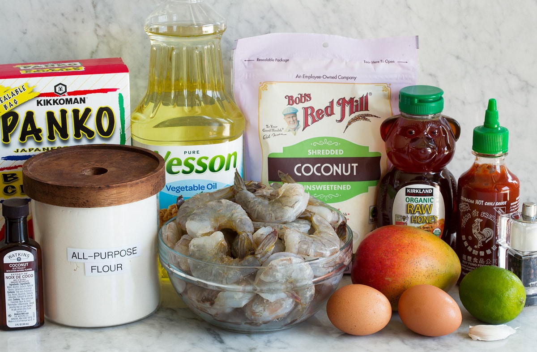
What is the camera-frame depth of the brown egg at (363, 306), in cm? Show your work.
Edges: (326, 310), (391, 310)
Real size across the view ≈ 5.7 cm
Size in pixels = 391 − 326 = 65 px
Focal length ≈ 1250 px
Distance = focal length × real size ÷ size in pixels = 1250 × 5.7 ÷ 65 = 109.6 cm
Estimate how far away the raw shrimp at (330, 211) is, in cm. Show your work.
Edges: (277, 172), (345, 222)
Real size across the view ≈ 7.7 cm
Size in pixels = √((345 − 277)² + (222 − 172)²) = 84 px
Distance = focal length × real size ÷ size in pixels = 1250 × 7.7 ÷ 84 = 114.6 cm
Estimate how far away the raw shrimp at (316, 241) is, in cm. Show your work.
Edges: (283, 239), (340, 239)
Real size across the view ≈ 4.9 cm
Size in pixels = 340 − 283 = 57 px
Distance = focal length × real size ÷ size in pixels = 1250 × 4.9 ÷ 57 = 107.5 cm
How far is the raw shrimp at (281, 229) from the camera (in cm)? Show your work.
Edges: (254, 229), (311, 225)
Real size across the view ≈ 5.0 cm
Size in pixels = √((311 − 254)² + (229 − 225)²) = 57 px
Distance = focal length × real size ÷ size in pixels = 1250 × 5.0 ÷ 57 = 109.6 cm
